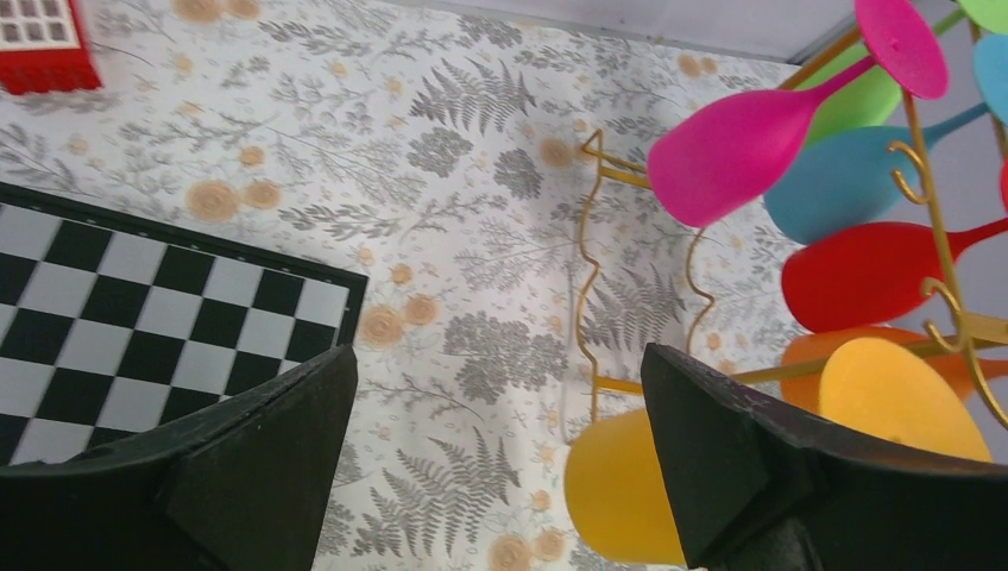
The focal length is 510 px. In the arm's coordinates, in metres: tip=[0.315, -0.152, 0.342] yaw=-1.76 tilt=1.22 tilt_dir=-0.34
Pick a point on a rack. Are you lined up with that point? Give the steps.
Rack: pixel (981, 330)
Going straight down, the gripper lands at: (358, 425)
Gap right in the picture ≈ 0.245 m
Gap up in the picture ≈ 0.030 m
Picture right, in the arm's axes = (cos(yaw), sin(yaw)) = (cos(-1.76), sin(-1.76)) = (-0.188, -0.982)
Picture up, in the arm's axes = (-sin(yaw), cos(yaw)) = (0.982, -0.188)
Move = gap right × picture right + gap up × picture up = 0.245 × (-0.188, -0.982) + 0.030 × (0.982, -0.188) = (-0.017, -0.246) m
Target = tip + move = (0.315, -0.152) + (-0.017, -0.246) = (0.298, -0.398) m
Length of the move = √((-0.017)² + (-0.246)²) = 0.247 m
Lined up (within 0.02 m)? 0.247 ≥ 0.02, so no
